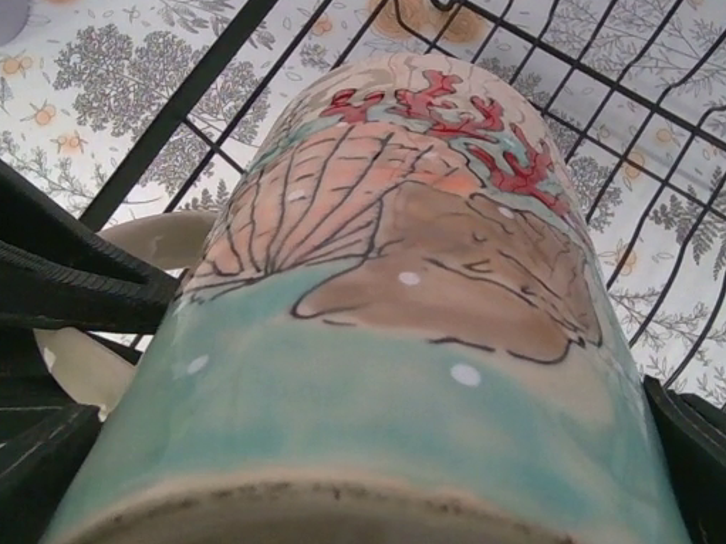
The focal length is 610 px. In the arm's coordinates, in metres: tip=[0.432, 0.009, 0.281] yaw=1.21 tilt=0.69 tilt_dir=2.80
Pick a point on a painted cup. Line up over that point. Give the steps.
Painted cup: at (384, 405)
Where the gripper would land: (380, 436)
Gap right in the image ~ 0.002 m
Gap up in the image ~ 0.007 m
Image right, in the arm's axes = (cos(yaw), sin(yaw)) = (cos(1.21), sin(1.21)) = (0.353, 0.936)
Image up, in the arm's axes = (-sin(yaw), cos(yaw)) = (-0.936, 0.353)
Move = gap right * image right + gap up * image up = 0.002 * (0.353, 0.936) + 0.007 * (-0.936, 0.353) = (-0.006, 0.004) m
Target = tip + move = (0.432, 0.009) + (-0.006, 0.004) = (0.426, 0.013) m
Length of the move = sqrt((-0.006)**2 + 0.004**2) = 0.007 m
Lined up to begin with (within 0.02 m)? 0.007 < 0.02, so yes
